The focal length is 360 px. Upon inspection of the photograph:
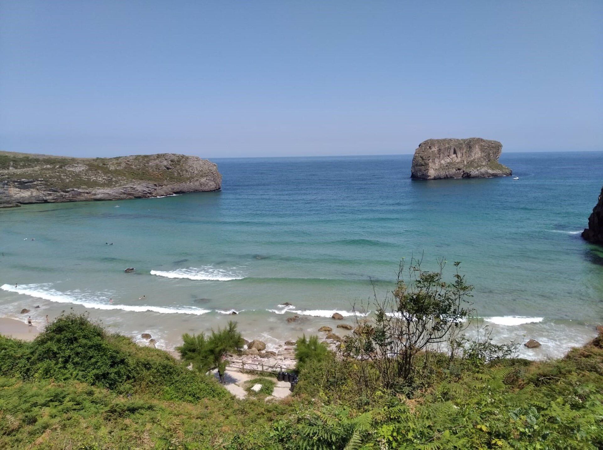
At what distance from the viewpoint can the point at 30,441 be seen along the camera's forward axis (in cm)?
984

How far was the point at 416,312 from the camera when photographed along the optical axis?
11891 mm

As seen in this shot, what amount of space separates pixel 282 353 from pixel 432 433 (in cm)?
1602

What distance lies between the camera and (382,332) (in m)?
11.8

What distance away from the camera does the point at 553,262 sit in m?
33.5

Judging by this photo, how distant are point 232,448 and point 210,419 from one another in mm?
5621

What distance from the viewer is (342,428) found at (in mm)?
6852

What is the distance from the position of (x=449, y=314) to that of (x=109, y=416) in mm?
11879

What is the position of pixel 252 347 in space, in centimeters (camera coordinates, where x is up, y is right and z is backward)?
(-761, -303, -2211)

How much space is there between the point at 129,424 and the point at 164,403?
2.67 metres

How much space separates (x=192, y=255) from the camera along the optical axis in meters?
39.2

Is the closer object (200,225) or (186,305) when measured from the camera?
(186,305)

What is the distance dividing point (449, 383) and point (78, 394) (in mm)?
12755

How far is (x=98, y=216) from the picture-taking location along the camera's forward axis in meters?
61.4

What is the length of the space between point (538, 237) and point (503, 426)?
43443 millimetres

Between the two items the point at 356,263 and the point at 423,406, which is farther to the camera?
the point at 356,263

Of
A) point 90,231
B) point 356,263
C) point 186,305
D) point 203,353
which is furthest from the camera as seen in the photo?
point 90,231

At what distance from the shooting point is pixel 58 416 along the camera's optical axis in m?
11.3

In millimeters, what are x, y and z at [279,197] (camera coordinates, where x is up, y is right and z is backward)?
(6038, -4700, -77750)

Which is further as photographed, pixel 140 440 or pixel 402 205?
pixel 402 205

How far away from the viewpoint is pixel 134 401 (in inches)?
511

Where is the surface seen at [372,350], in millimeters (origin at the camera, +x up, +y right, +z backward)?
(-4286, 2416, -12141)

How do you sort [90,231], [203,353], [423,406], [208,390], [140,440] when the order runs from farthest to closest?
[90,231] → [203,353] → [208,390] → [140,440] → [423,406]
